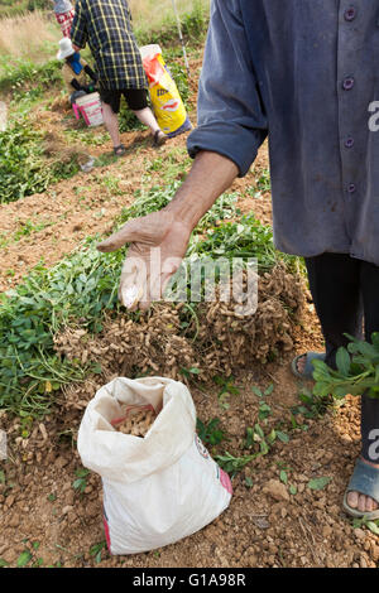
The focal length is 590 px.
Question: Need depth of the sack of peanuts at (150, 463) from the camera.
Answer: 1.32 metres.

